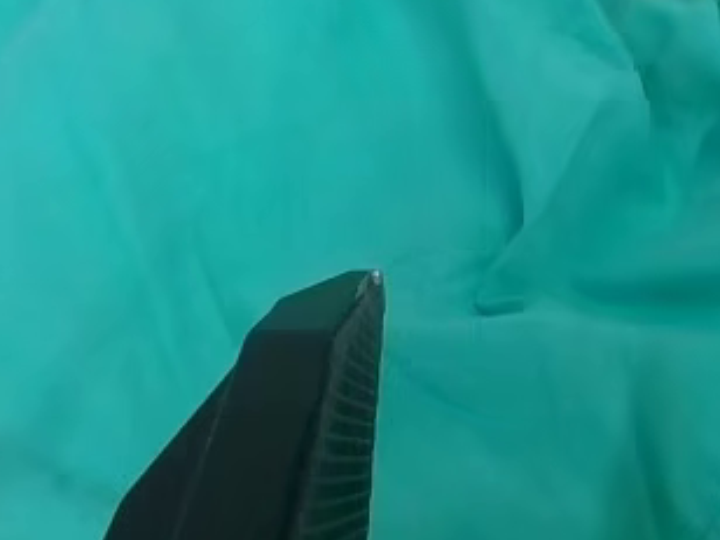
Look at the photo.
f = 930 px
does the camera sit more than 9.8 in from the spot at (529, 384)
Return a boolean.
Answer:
False
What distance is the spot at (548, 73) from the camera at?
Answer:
0.164 m
